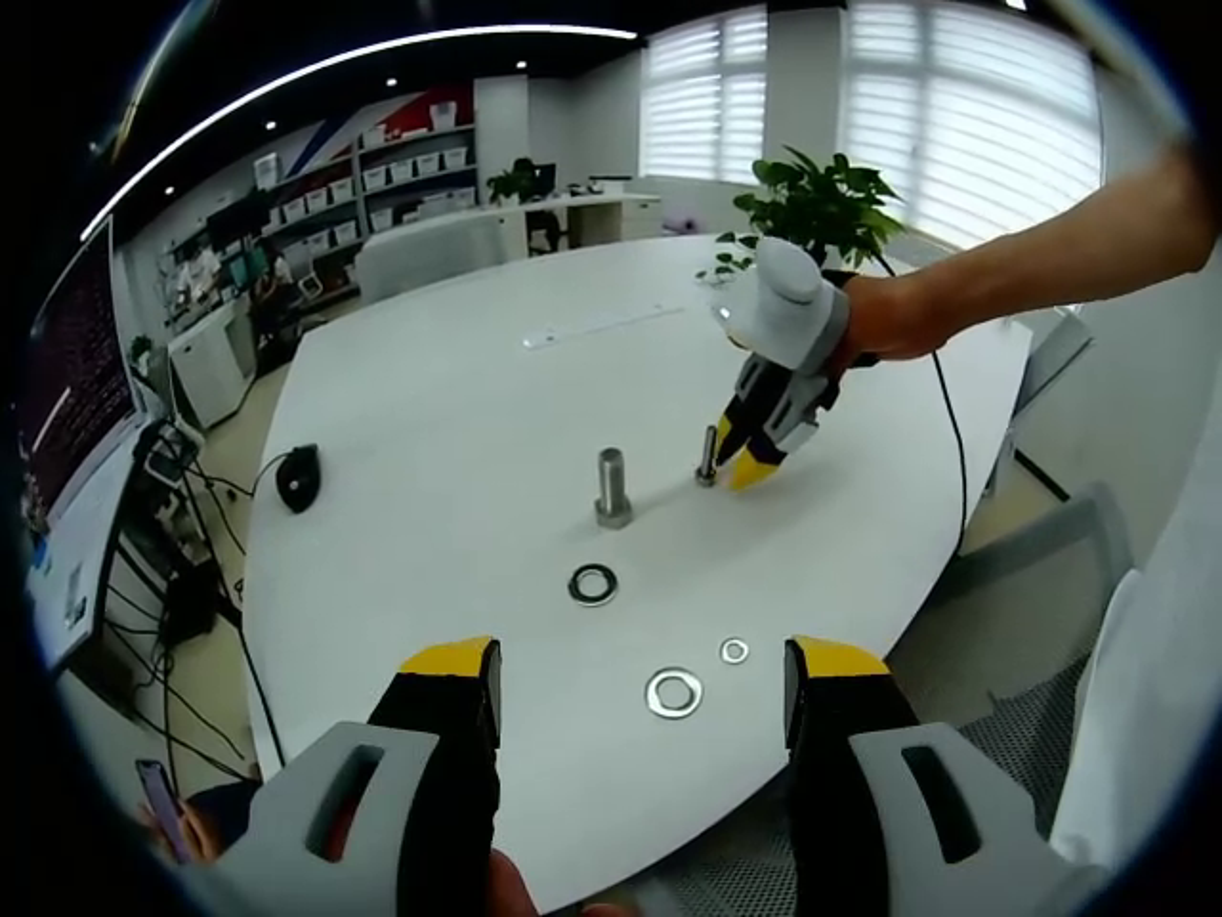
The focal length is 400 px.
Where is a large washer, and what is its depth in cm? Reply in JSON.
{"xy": [592, 581], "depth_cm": 29.5}
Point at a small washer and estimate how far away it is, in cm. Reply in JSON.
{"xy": [734, 652], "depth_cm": 25.1}
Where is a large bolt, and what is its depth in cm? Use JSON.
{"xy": [613, 484], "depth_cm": 30.7}
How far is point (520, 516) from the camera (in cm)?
34.1
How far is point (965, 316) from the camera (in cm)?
18.8
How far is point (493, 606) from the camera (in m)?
0.28
